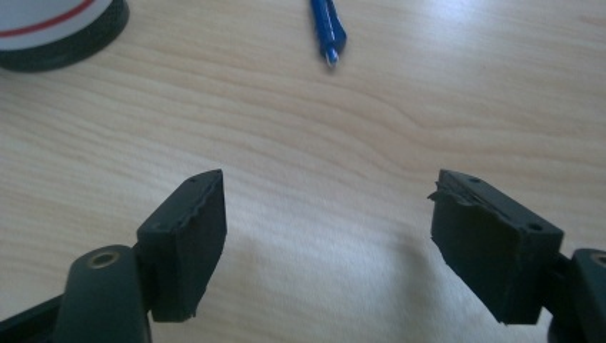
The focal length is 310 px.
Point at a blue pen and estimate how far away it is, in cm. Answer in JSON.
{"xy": [330, 33], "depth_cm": 16.5}
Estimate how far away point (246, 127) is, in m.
0.15
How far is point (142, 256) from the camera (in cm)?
6.4
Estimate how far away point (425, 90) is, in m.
0.15
